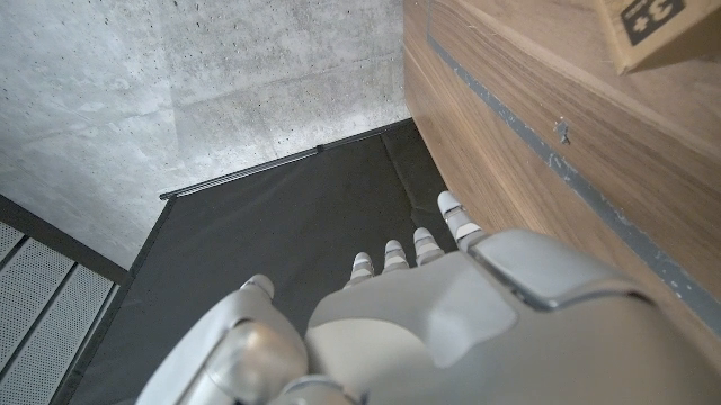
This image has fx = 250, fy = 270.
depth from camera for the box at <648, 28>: 11.1 cm
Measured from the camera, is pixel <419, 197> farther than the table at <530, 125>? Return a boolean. True
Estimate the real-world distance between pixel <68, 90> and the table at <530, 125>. 113.4 cm
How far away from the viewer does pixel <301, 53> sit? 73.6 cm
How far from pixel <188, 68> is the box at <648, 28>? 91.6 cm
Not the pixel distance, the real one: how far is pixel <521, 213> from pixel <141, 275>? 85.4 cm
